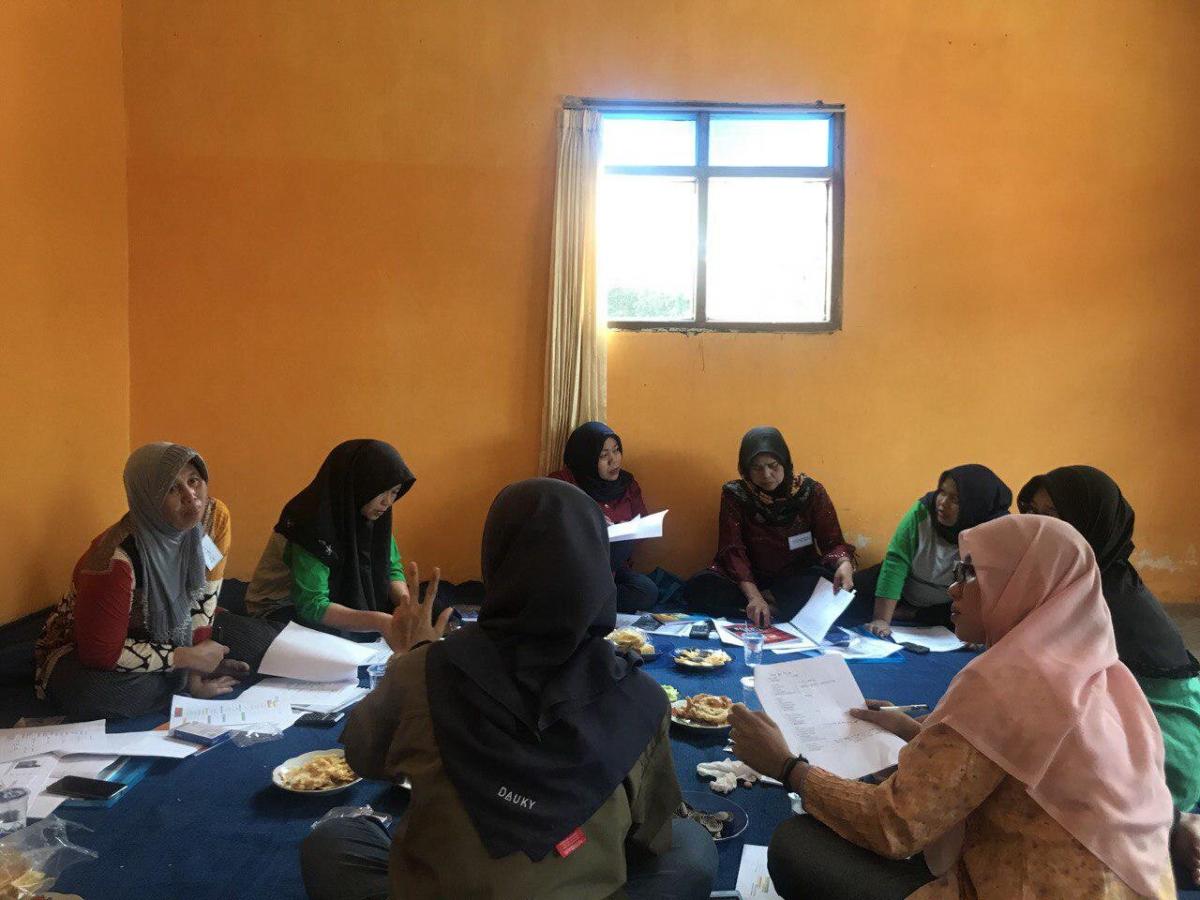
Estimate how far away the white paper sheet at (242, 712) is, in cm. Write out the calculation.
Edge pixels: (170, 714), (299, 715)
True span across the view ≈ 37.6 cm
Apparent span = √((299 − 170)² + (715 − 714)²) = 129 px
Focal length ≈ 860 px
Depth = focal length × true span ÷ apparent span = 860 × 37.6 ÷ 129 = 250.7 cm
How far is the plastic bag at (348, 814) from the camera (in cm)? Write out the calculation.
Edge pixels: (315, 821), (391, 823)
True span across the view ≈ 17.2 cm
Apparent span = √((391 − 315)² + (823 − 821)²) = 76 px
Depth = focal length × true span ÷ apparent span = 860 × 17.2 ÷ 76 = 194.6 cm
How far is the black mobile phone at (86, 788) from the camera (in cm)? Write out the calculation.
Edge pixels: (50, 784), (117, 793)
True span across the view ≈ 16.2 cm
Apparent span = √((117 − 50)² + (793 − 784)²) = 68 px
Depth = focal length × true span ÷ apparent span = 860 × 16.2 ÷ 68 = 204.9 cm
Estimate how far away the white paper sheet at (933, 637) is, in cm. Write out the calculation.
Edge pixels: (890, 638), (960, 640)
True span across the view ≈ 28.3 cm
Apparent span = √((960 − 890)² + (640 − 638)²) = 70 px
Depth = focal length × true span ÷ apparent span = 860 × 28.3 ÷ 70 = 347.7 cm
